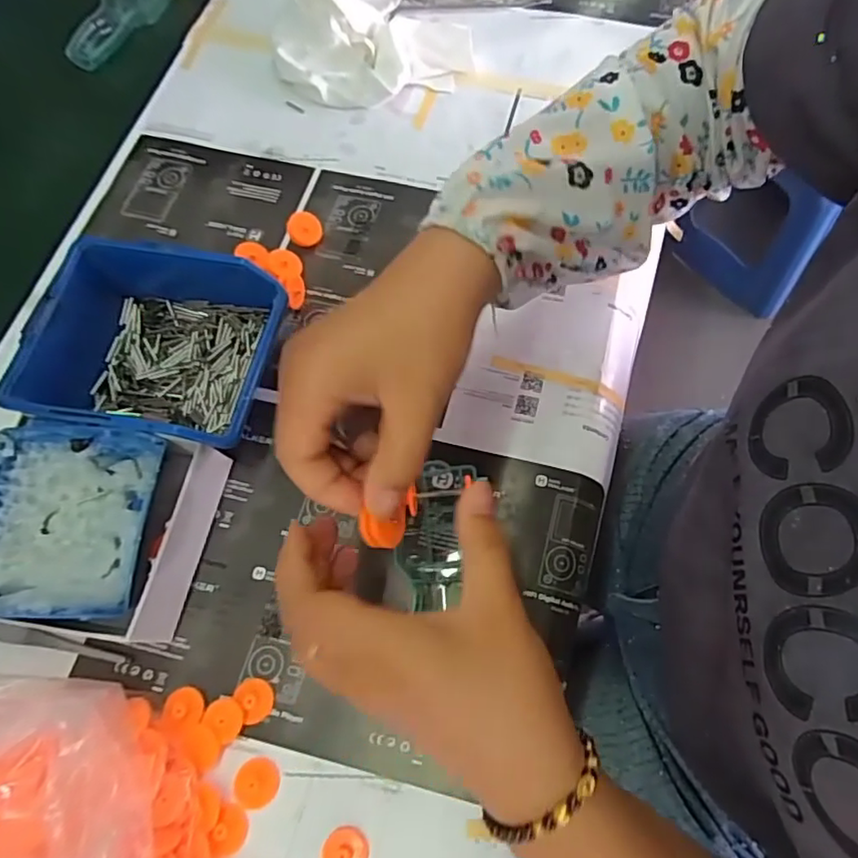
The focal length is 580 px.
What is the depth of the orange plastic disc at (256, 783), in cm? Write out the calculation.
Endpoints: (257, 756), (257, 811)
Physical size: about 2.8 cm
Size in pixels = 811 - 756 = 55 px
Depth = focal length * physical size / size in pixels = 580 * 2.8 / 55 = 29.5 cm
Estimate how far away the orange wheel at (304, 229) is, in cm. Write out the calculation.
Endpoints: (304, 210), (304, 248)
Physical size: about 2.7 cm
Size in pixels = 248 - 210 = 38 px
Depth = focal length * physical size / size in pixels = 580 * 2.7 / 38 = 41.2 cm
